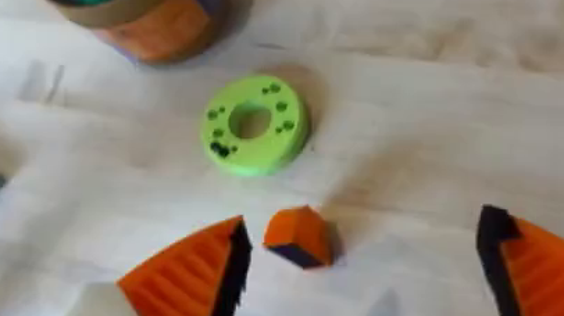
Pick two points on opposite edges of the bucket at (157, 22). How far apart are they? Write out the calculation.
Real size ≈ 12.2 cm
Edge pixels: (70, 20), (222, 20)
Size in the image = 222 - 70 = 152 px
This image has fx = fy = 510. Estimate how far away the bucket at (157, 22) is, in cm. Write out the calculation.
Depth = focal length · real size / size in the image = 510 · 12.2 / 152 = 40.9 cm
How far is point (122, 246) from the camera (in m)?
0.426
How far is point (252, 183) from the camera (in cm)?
41.8
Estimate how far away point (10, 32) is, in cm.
53.2
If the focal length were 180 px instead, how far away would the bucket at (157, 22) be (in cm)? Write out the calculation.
Depth = focal length · real size / size in the image = 180 · 12.2 / 152 = 14.4 cm
